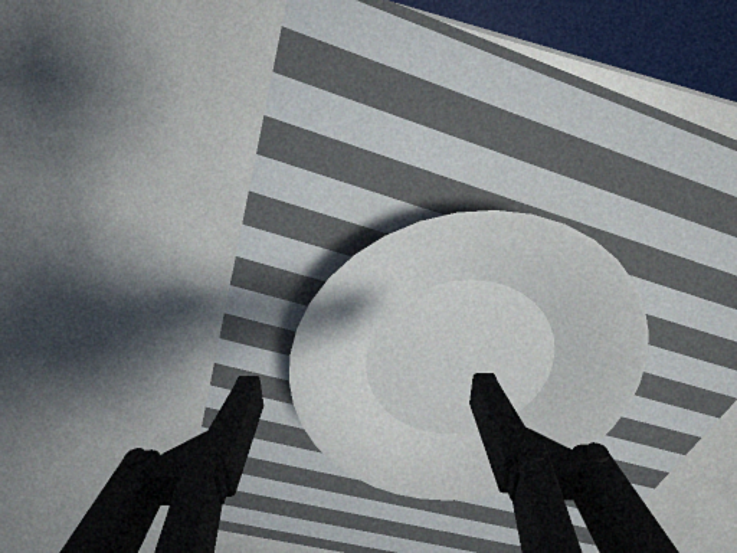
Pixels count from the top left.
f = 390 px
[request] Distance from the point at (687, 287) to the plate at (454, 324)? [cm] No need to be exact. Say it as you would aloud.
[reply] Twelve centimetres.
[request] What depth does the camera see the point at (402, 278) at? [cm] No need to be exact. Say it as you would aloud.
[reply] Nineteen centimetres.
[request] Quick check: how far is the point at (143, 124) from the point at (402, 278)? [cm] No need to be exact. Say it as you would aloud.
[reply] Thirteen centimetres.
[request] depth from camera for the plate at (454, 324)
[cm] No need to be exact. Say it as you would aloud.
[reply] Twenty-one centimetres.
